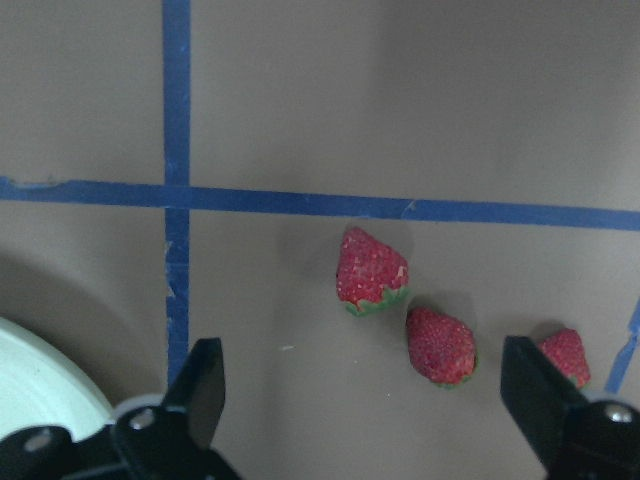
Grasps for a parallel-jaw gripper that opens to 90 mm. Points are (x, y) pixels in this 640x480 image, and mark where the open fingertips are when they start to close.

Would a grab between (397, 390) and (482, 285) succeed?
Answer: Yes

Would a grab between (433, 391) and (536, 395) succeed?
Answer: No

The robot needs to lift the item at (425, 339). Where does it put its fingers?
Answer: [[387, 365], [482, 307]]

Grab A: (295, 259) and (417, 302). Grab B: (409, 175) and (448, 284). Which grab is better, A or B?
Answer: A

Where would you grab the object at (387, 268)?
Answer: [[311, 296], [421, 239]]

